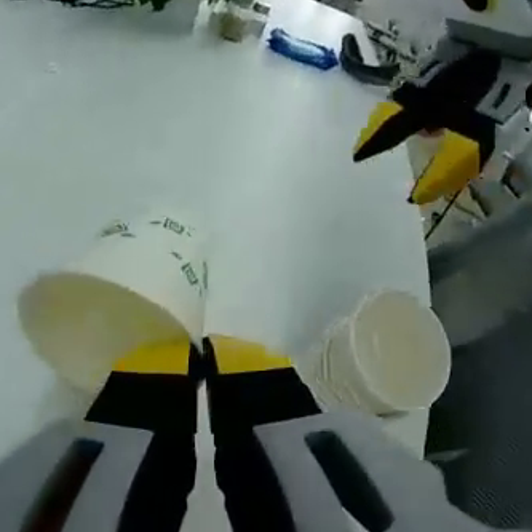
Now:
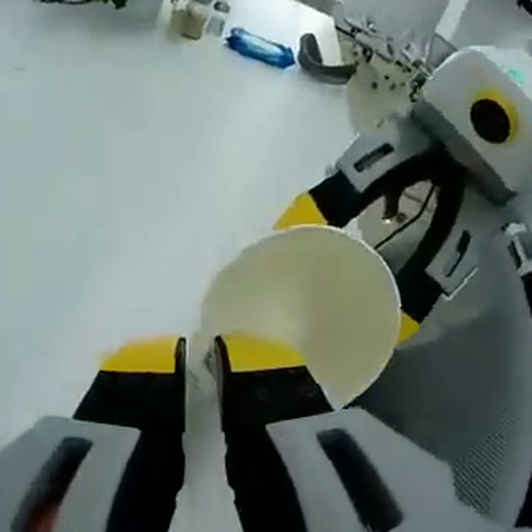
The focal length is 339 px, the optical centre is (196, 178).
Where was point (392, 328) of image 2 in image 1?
moved
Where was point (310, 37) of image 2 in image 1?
[351, 38]
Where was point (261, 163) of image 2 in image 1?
[322, 168]
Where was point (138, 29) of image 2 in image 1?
[174, 32]
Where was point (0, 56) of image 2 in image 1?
[33, 59]
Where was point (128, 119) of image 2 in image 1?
[180, 122]
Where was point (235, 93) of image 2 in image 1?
[285, 96]
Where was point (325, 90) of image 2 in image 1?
[368, 90]
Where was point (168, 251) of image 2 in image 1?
[241, 266]
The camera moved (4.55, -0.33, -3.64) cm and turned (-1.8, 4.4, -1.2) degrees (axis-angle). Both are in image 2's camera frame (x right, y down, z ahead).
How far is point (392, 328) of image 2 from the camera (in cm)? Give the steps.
Same point in image 1: it moved, so can't triangulate
Estimated depth ≈ 12.1 cm
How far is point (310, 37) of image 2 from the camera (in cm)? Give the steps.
Same point in image 1: (351, 38)
Lens distortion: too large to triangulate
Estimated depth ≈ 83.3 cm
